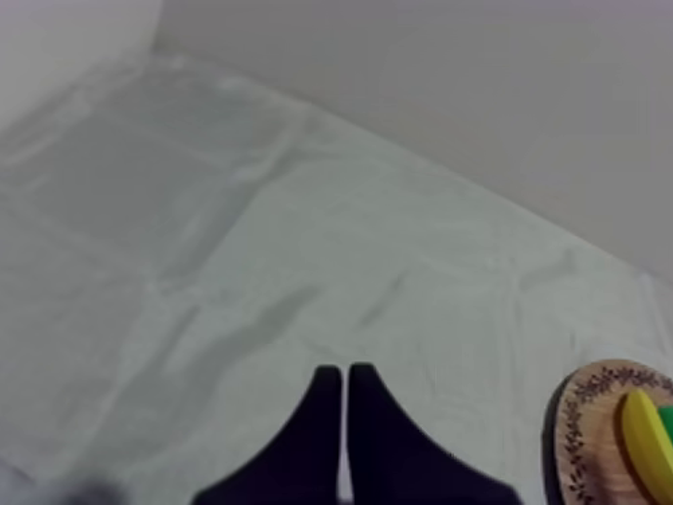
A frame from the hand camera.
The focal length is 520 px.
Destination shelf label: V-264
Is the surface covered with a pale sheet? Yes, it is.
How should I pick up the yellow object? Grip it gently around its middle.
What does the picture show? A dark gripper points over a creased, pale sheet, with a round, patterned wooden-looking plate holding a yellow item and a green item at the right edge.
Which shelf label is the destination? The destination shelf label is V-264.
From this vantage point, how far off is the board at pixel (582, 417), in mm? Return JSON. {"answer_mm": 398}
